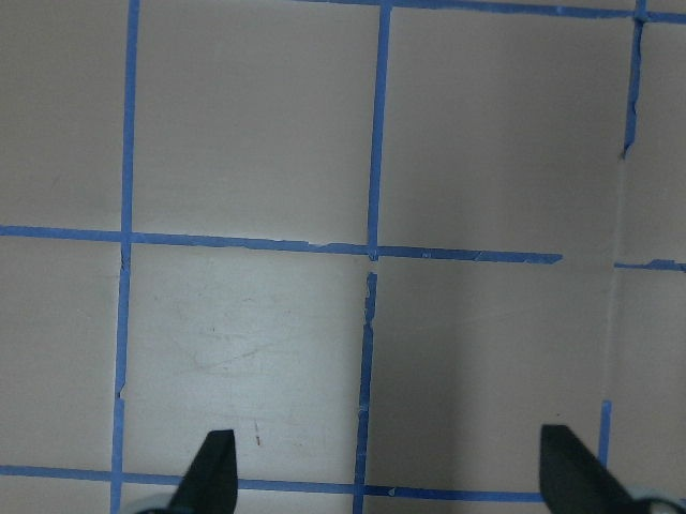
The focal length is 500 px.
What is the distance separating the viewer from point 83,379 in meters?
0.49

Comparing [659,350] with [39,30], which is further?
[659,350]

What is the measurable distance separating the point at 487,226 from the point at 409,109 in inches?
5.19

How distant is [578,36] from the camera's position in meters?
0.46

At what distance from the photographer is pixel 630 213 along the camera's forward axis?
1.565 ft

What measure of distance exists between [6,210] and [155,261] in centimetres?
14.8

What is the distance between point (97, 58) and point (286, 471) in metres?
0.43

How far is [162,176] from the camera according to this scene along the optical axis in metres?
0.47

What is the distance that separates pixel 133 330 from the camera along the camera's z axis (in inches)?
19.01

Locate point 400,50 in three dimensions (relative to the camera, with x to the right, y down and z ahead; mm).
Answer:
(45, -189, 462)

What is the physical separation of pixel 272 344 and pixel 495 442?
0.24 metres

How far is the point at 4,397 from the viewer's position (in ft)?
1.60

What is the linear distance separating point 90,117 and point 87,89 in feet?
0.08

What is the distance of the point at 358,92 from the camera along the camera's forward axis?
465mm

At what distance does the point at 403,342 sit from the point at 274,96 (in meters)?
0.26

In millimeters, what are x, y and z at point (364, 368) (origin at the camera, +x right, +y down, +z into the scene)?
(13, 110, 488)

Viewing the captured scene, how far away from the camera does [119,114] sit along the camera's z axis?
0.47 metres

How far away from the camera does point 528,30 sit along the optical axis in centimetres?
46.1

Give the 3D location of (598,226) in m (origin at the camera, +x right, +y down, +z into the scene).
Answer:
(0.235, -0.028, 0.478)
